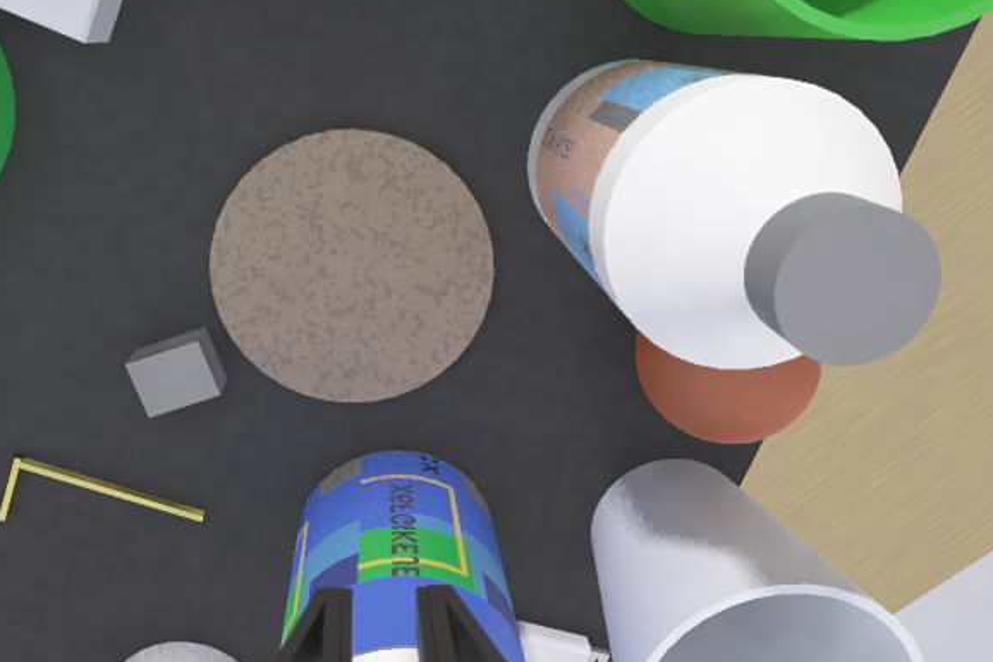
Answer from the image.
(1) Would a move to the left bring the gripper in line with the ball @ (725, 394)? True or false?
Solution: False
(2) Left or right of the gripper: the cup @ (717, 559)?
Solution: Right
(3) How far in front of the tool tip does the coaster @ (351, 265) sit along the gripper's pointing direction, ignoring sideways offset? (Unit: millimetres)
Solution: 170mm
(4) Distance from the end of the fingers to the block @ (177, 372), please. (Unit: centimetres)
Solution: 17.8cm
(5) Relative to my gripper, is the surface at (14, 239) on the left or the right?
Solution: Left
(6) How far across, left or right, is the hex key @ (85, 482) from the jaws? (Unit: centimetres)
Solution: Left: 10.6cm
